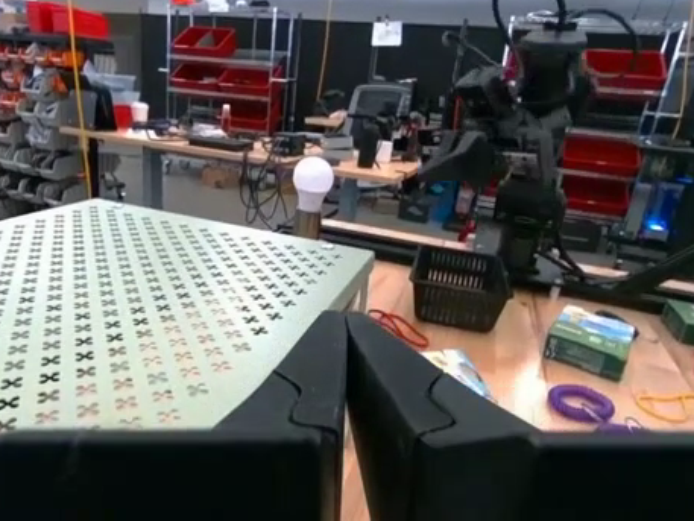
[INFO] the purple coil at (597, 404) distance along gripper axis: 272 mm
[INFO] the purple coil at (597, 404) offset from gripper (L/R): right: 257 mm
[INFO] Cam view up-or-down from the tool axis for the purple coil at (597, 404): down
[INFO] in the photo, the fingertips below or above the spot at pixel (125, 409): above
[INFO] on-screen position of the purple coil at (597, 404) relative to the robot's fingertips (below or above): below
